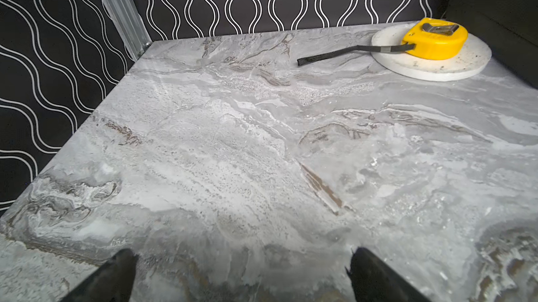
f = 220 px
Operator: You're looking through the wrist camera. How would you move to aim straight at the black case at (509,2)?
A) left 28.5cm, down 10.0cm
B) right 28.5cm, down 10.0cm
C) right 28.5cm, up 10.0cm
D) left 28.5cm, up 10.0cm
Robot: C
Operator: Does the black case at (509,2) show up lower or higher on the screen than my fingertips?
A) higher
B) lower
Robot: A
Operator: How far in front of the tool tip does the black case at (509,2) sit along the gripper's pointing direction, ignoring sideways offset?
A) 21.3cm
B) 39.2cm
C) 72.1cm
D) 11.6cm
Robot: A
